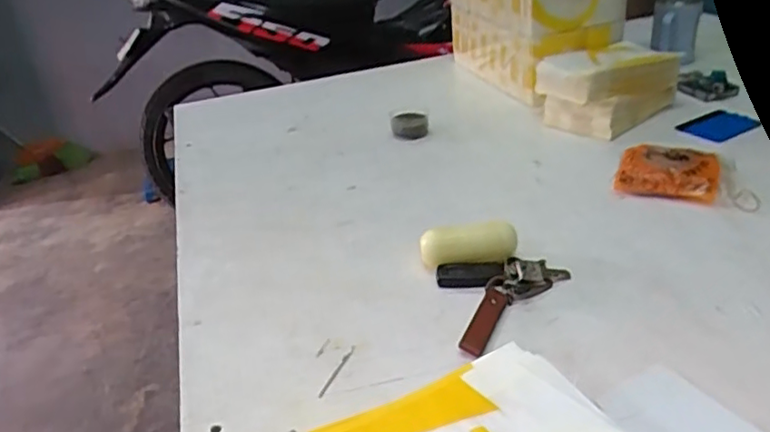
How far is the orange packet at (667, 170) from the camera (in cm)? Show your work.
Edges: (617, 167), (720, 180)
True size ≈ 12.4 cm
Apparent size = sqrt((720 - 617)^2 + (180 - 167)^2) = 104 px
Focal length ≈ 610 px
Depth = focal length * true size / apparent size = 610 * 12.4 / 104 = 72.7 cm
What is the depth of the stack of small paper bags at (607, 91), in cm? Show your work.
Edges: (536, 93), (680, 64)
True size ≈ 21.8 cm
Apparent size = sqrt((680 - 536)^2 + (93 - 64)^2) = 147 px
Depth = focal length * true size / apparent size = 610 * 21.8 / 147 = 90.5 cm
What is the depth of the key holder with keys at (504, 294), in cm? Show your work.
Edges: (436, 278), (571, 278)
True size ≈ 13.0 cm
Apparent size = 571 - 436 = 135 px
Depth = focal length * true size / apparent size = 610 * 13.0 / 135 = 58.7 cm
